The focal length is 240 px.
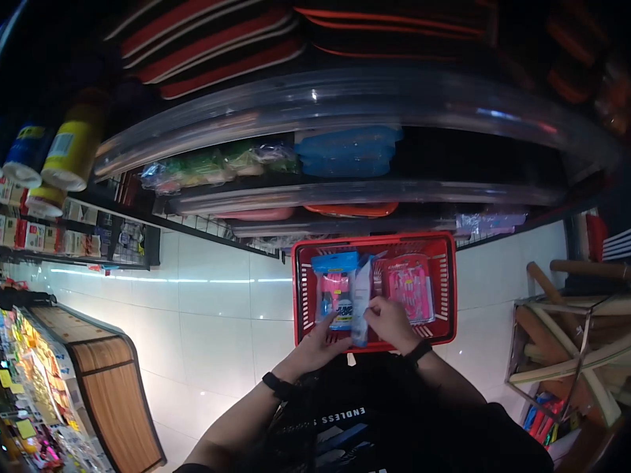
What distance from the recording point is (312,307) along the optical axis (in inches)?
30.01

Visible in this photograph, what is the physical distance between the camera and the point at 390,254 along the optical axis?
0.88 m

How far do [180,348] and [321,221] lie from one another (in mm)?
1471

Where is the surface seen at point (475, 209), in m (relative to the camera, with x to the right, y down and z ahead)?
(0.439, -0.076, 0.551)

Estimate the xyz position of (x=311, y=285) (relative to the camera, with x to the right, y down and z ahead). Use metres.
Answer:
(-0.011, 0.153, 0.756)

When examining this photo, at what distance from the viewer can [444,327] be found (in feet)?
2.00

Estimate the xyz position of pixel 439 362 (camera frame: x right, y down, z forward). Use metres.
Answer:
(0.242, 0.240, 0.374)

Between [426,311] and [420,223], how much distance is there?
29.6cm

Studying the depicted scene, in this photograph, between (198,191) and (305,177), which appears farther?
(198,191)

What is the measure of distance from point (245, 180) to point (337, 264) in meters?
0.45

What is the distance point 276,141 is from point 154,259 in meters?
1.65

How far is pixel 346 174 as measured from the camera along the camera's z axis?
1.244 feet

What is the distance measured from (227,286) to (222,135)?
1365 millimetres

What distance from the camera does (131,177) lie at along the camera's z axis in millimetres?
393

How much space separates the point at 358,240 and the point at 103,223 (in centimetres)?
143.5

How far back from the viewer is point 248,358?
1336 millimetres

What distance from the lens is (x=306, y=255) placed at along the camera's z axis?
76.3cm

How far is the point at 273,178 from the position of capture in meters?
0.40

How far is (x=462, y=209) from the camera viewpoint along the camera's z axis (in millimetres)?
572
